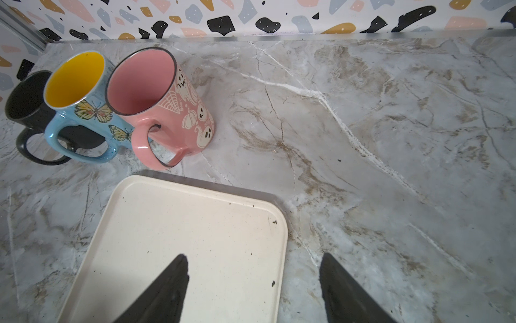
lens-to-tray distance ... 10.4 inches
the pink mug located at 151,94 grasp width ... 3.1 inches
